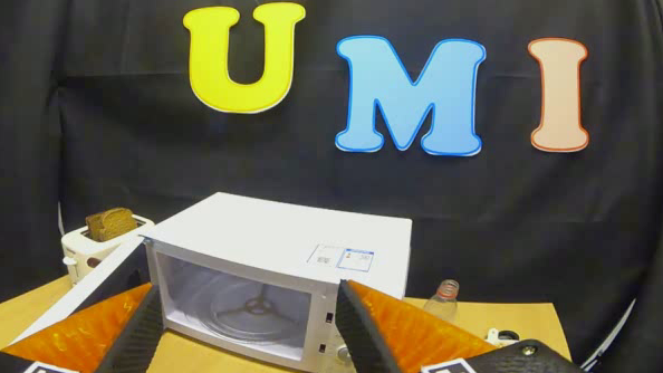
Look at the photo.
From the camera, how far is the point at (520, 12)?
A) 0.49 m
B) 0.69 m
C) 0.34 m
B
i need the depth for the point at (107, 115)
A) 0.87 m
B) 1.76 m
A
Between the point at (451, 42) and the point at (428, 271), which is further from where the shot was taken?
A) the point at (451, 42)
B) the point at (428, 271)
B
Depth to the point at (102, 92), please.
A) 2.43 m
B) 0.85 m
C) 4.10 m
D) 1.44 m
B
